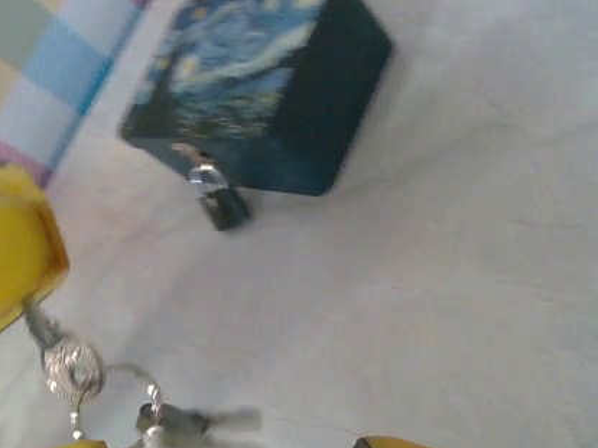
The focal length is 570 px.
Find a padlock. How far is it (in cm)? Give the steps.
Pixel: (221, 203)
Edge pixels: (198, 162), (237, 226)
Size in the image = √((237 - 198)² + (226 - 162)²) = 75 px
Actual size ≈ 5.3 cm
Depth = focal length × actual size / size in the image = 570 × 5.3 / 75 = 40.3 cm
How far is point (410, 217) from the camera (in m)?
0.321
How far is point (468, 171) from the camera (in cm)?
30.8
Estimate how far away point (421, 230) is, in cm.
31.3
